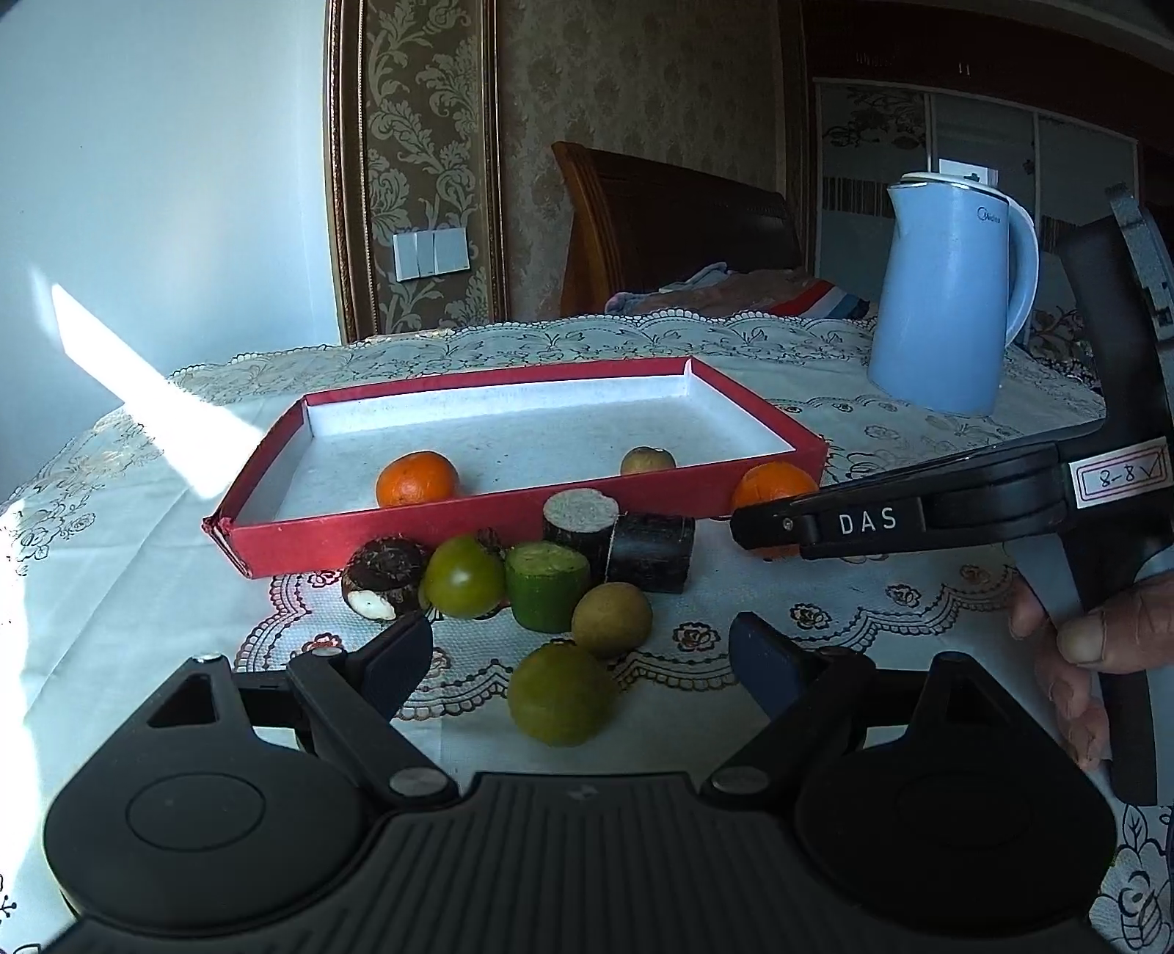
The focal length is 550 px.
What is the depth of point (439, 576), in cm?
20.8
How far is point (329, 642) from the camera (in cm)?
20.4
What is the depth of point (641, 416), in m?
0.407
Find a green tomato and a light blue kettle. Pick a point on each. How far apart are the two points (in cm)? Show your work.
Green tomato: at (462, 577), depth ≈ 20.7 cm
Light blue kettle: at (947, 319), depth ≈ 41.2 cm
Gap across the image ≈ 43.4 cm
Depth gap = 41.2 - 20.7 = 20.5 cm
Total distance = √(gap across the image² + depth gap²) = √(43.4² + 20.5²) = 48.0 cm
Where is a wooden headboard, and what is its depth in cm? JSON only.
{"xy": [650, 223], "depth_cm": 140.8}
